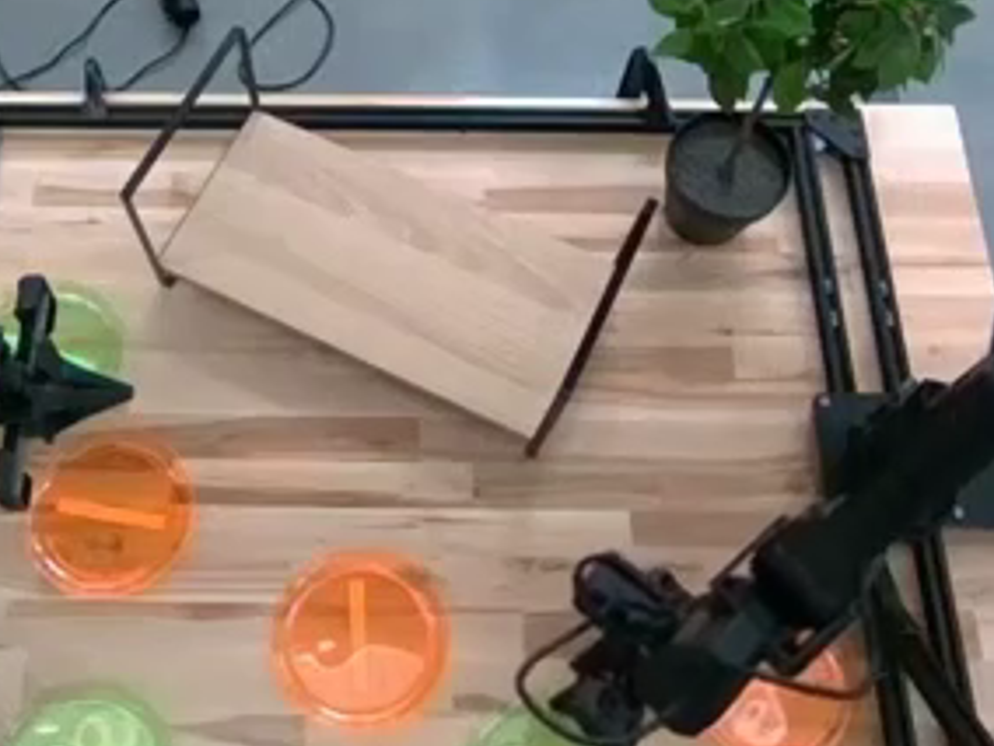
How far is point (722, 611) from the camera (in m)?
0.768
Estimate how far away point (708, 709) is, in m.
0.728
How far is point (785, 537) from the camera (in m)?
0.751
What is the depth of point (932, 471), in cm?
69.3
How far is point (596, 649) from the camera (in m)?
0.925
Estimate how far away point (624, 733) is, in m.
0.802
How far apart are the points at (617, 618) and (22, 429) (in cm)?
47.0
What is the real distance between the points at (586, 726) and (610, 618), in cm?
7.8
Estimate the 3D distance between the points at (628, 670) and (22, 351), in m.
0.529
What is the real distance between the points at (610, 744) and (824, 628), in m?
0.171
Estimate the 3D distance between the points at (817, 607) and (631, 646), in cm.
14.8
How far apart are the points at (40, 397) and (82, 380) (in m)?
0.036
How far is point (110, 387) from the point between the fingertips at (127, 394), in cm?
1.5
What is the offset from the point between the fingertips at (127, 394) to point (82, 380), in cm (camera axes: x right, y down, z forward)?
-3.4, -1.2, -0.8
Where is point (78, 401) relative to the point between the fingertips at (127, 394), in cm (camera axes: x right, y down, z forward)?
-3.5, 0.4, -1.6
